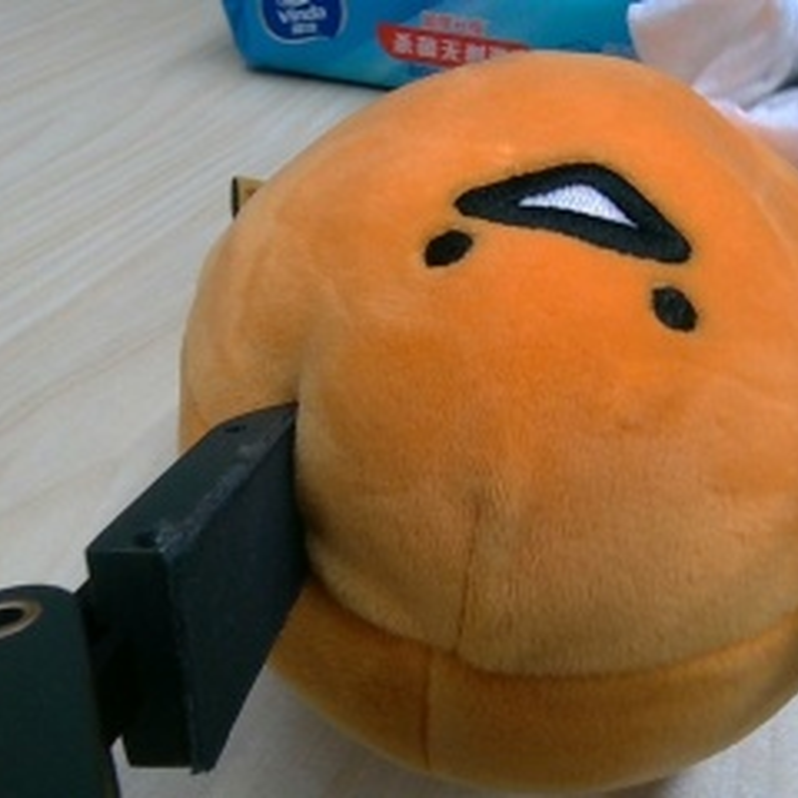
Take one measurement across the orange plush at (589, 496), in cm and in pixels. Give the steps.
Real size: about 9.5 cm
Opposite edges: (422, 81), (696, 759)
Size in the image = sqrt((696 - 422)^2 + (759 - 81)^2) = 731 px
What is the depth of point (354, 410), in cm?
7.8
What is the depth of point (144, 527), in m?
0.062
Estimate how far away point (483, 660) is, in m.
0.075
